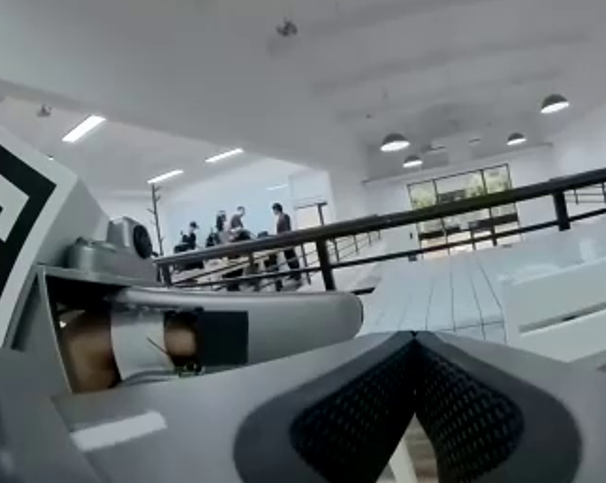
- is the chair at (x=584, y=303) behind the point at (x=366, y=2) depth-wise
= Nope
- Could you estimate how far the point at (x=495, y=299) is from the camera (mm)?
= 611
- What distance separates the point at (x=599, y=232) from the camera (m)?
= 0.762
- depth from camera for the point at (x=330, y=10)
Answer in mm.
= 2530
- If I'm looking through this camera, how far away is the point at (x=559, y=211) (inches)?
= 41.7
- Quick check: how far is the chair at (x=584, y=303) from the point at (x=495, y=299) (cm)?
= 22.1
